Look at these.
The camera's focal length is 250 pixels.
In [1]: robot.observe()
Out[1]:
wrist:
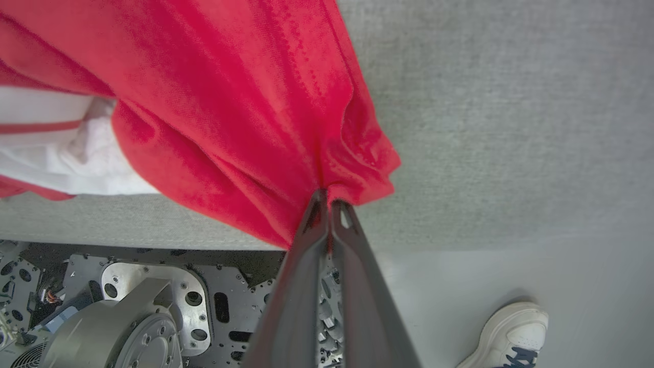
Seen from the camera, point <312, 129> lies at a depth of 103 millimeters.
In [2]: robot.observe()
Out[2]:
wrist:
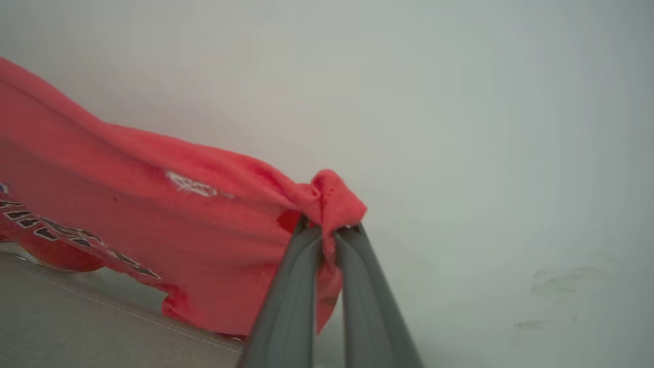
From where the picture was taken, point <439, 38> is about 218 millimeters away.
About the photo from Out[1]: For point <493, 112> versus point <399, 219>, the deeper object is point <399, 219>.
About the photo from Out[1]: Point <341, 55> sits 92 millimeters from the camera.
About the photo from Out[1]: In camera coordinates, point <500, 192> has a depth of 115 millimeters.
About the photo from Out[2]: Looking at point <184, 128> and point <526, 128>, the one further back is point <184, 128>.
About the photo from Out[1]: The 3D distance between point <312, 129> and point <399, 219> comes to 61 millimeters.
